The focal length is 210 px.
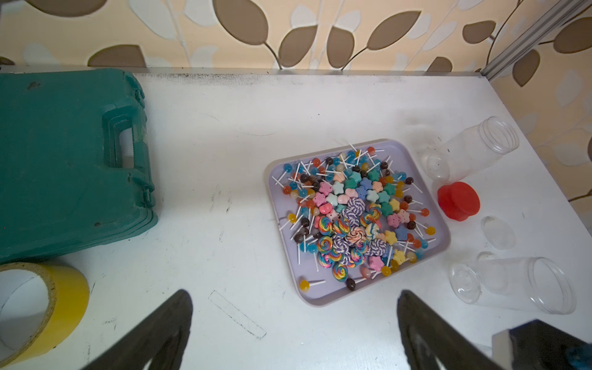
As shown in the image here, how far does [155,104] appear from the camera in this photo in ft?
1.217

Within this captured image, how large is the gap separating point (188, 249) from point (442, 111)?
644 mm

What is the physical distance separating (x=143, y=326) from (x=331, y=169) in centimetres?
34.6

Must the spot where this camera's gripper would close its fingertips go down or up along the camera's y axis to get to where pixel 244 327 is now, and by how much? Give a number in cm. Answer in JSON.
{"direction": "down", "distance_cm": 12.9}

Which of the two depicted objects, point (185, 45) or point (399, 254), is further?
point (185, 45)

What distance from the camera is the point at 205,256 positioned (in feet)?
0.981

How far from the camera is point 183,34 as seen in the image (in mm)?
381

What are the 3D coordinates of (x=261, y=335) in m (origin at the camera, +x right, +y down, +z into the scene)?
(-0.045, 0.191, 0.278)

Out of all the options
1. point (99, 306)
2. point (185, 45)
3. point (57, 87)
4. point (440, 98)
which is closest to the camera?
point (99, 306)

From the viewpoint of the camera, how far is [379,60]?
54.1 cm

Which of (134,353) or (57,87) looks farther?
(57,87)

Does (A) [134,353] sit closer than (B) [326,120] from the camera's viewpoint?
Yes

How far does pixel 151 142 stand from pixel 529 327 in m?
0.488

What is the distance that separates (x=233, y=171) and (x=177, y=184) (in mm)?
87

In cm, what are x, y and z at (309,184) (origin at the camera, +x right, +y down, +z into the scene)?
(2.6, 0.0, 36.6)

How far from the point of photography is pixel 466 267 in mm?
381

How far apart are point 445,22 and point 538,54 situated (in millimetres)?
336

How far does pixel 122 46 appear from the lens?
374mm

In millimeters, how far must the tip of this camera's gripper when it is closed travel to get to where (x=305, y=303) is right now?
230

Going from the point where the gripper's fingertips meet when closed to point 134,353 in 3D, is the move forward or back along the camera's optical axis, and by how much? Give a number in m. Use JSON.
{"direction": "back", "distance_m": 0.033}

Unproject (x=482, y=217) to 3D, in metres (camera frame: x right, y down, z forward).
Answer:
(0.393, 0.064, 0.432)

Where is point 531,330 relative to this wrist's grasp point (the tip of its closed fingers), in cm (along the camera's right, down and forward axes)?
(17.7, 5.2, 5.9)

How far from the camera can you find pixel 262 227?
332 mm

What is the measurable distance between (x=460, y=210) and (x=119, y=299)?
0.562 metres

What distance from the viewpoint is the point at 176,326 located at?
3.27 inches

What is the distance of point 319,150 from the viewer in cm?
41.0

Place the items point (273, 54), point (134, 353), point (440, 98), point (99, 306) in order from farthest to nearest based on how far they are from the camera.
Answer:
point (440, 98) → point (273, 54) → point (99, 306) → point (134, 353)
